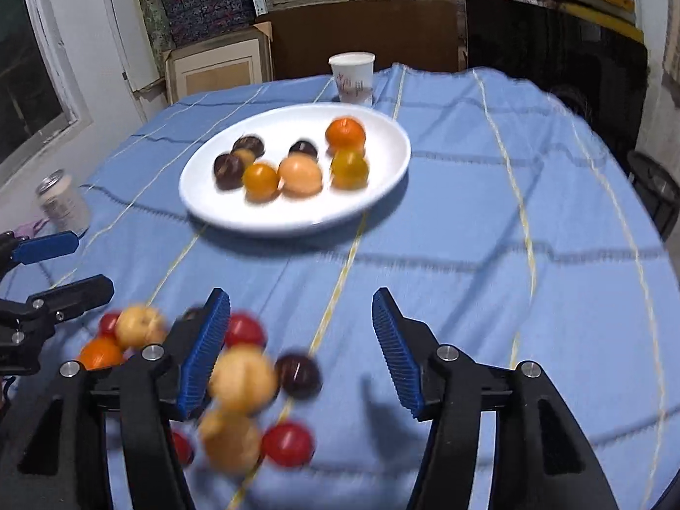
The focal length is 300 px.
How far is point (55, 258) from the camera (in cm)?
31.4
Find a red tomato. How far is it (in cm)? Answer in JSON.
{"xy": [288, 442], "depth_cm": 12.6}
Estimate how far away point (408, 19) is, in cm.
98.7
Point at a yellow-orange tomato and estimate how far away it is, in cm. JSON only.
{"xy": [345, 132], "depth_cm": 32.1}
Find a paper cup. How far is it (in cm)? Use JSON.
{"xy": [353, 68], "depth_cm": 41.1}
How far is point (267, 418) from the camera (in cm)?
15.8
